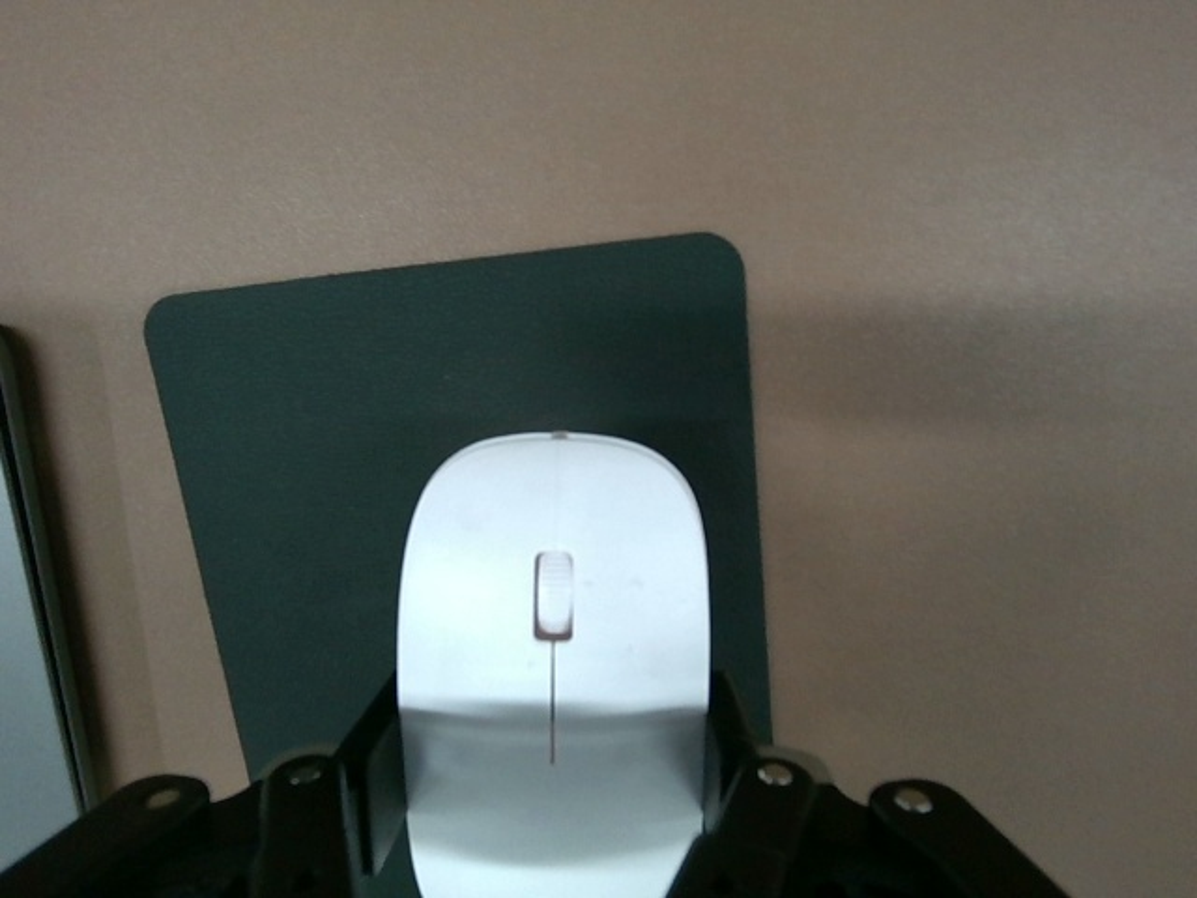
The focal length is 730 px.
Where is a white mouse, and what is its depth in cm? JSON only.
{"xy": [554, 659], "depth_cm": 13.6}
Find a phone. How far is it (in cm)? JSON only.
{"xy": [47, 784], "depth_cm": 21.6}
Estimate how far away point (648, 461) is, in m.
0.14
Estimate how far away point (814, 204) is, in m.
0.18
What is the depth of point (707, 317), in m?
0.19
